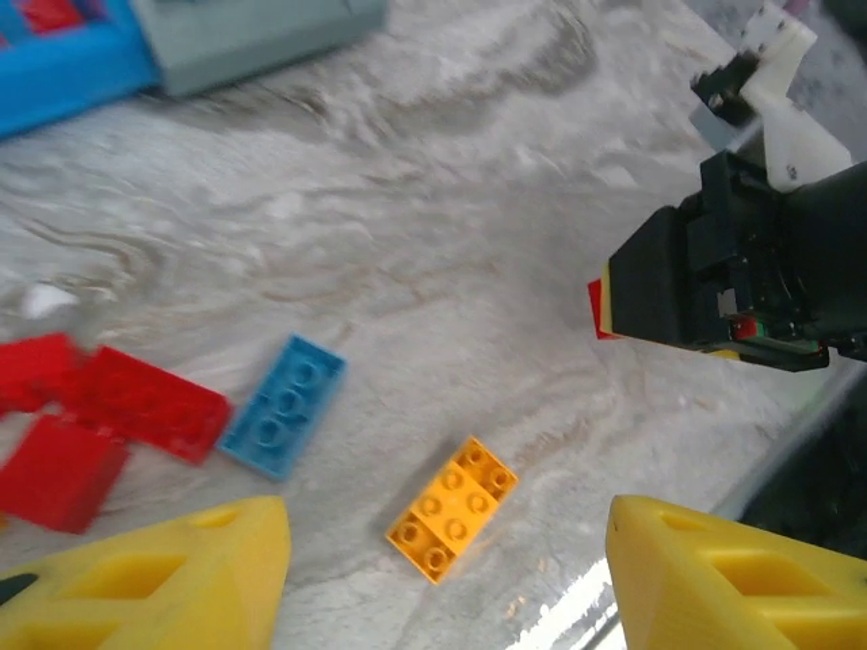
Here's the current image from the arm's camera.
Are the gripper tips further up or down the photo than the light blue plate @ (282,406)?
The gripper tips are further down in the photo.

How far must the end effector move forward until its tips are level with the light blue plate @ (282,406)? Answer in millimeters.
140 millimeters more.

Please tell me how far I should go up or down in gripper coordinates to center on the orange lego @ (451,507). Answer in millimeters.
The up/down offset of the orange lego @ (451,507) from the tool axis, in the gripper's frame, is 111 millimeters down.

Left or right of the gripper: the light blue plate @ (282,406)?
Left, I think.

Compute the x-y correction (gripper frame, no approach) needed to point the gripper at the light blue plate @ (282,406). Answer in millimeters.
It's 77 millimeters to the left and 71 millimeters down in the gripper's frame.

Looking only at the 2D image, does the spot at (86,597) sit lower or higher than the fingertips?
The spot at (86,597) is lower in the 2D image.

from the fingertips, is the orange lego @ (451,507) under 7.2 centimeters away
No

